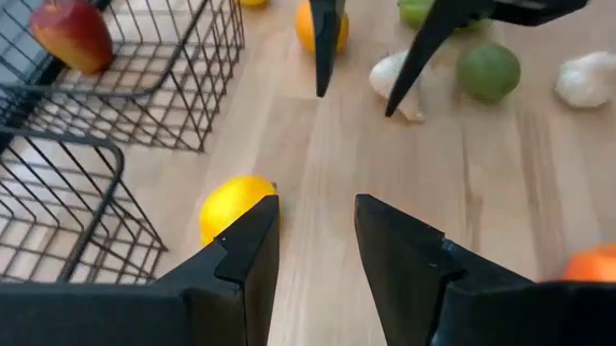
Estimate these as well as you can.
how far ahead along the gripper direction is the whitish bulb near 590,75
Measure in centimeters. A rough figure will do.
21 cm forward.
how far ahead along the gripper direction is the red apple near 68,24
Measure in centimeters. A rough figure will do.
I'd say 32 cm.
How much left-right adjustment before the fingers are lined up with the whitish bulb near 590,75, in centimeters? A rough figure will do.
I'd say 25 cm to the right.
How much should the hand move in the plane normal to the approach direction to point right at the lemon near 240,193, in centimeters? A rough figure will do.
The alignment correction needed for the lemon near 240,193 in the gripper's frame is 4 cm to the left and 6 cm down.
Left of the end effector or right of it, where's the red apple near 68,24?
That's left.
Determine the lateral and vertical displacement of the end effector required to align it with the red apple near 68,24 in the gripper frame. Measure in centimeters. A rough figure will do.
It's 26 cm to the left and 6 cm up in the gripper's frame.
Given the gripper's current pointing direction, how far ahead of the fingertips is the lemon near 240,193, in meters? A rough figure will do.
The lemon near 240,193 is 0.15 m ahead.
